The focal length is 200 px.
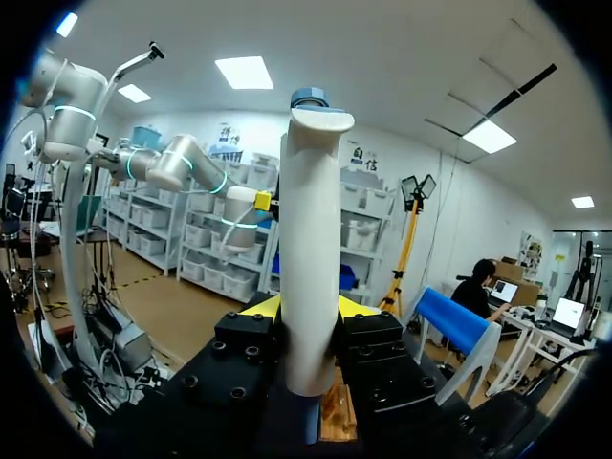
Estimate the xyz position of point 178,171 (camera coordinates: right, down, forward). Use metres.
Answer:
(-0.407, -0.159, 0.513)

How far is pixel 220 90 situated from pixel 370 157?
2.34m

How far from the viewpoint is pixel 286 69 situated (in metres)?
1.70

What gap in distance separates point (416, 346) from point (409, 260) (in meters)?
2.10

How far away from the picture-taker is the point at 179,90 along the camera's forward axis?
2.14m

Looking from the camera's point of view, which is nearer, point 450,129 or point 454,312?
point 454,312

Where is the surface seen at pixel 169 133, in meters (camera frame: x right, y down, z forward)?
(-2.573, -1.644, 2.770)

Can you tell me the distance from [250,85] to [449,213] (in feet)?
10.62

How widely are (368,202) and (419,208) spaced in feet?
1.84

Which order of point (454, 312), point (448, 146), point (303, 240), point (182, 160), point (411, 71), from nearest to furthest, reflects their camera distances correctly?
point (303, 240), point (454, 312), point (182, 160), point (411, 71), point (448, 146)

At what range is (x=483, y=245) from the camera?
2381 mm

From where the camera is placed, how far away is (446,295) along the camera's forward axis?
207.8cm

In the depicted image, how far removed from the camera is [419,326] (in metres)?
2.26

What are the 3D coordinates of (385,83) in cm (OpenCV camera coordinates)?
(76.7, -141.4, 158.5)

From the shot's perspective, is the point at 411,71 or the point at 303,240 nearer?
the point at 303,240

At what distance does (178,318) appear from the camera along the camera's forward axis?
1.41 meters

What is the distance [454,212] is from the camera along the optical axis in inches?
96.22

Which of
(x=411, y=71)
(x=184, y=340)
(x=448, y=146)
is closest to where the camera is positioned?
(x=184, y=340)

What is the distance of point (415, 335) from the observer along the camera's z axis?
2071mm

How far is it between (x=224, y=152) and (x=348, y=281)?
2441 mm

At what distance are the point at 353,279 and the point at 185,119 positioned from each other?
3701 mm

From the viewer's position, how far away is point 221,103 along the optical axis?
258.7 centimetres
